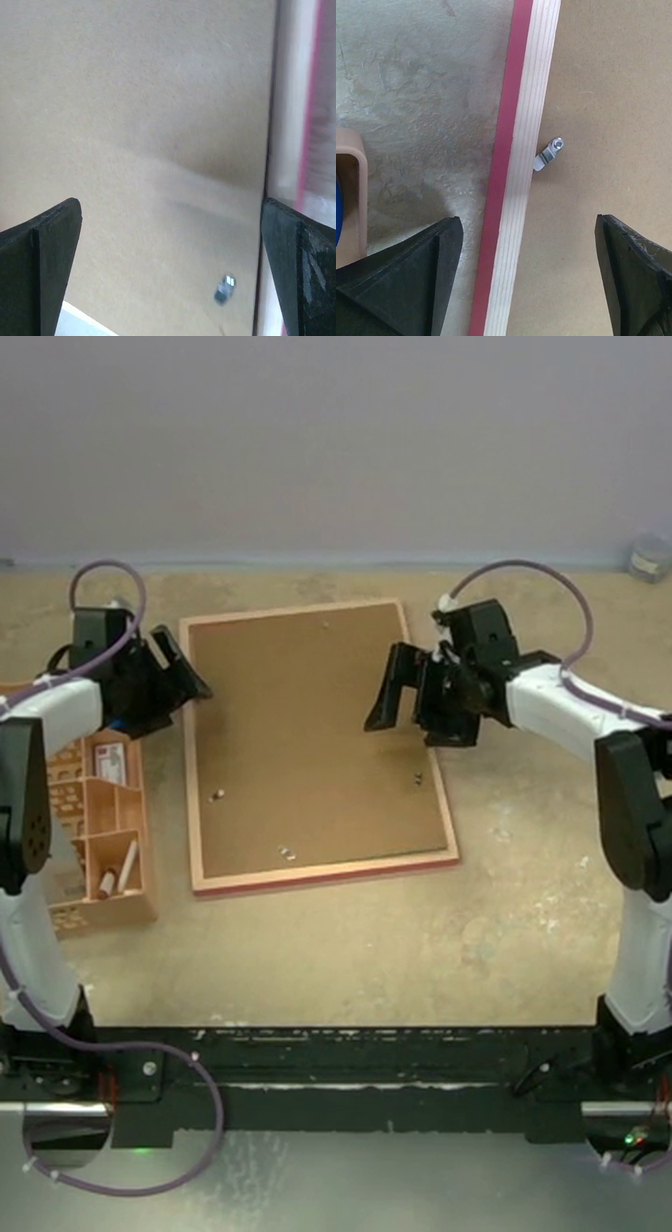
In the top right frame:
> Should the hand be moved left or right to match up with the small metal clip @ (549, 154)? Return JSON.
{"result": "right"}
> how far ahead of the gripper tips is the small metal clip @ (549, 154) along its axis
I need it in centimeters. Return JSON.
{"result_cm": 4.0}
